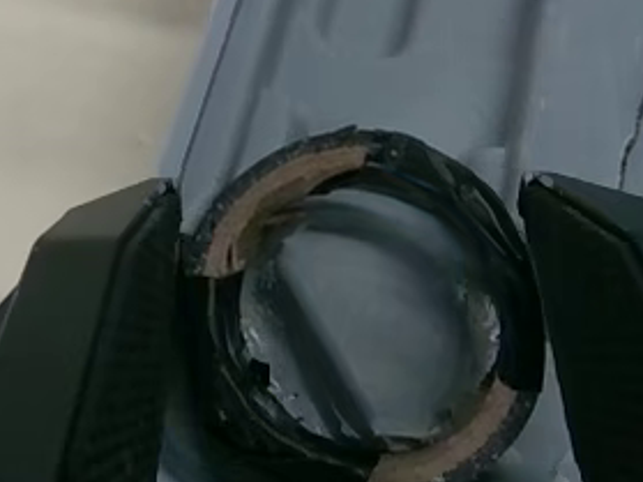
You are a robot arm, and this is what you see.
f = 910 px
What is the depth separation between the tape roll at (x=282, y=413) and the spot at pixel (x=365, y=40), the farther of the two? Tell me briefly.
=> My estimate is 3.1 centimeters.
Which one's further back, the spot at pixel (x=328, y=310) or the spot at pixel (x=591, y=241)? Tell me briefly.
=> That's the spot at pixel (x=328, y=310).
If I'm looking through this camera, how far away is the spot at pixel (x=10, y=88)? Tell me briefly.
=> I'd estimate 14.2 centimeters.
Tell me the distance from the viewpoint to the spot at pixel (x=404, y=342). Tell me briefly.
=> 11.4 centimeters, roughly.
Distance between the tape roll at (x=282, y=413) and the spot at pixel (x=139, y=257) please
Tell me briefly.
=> 2.5 centimeters
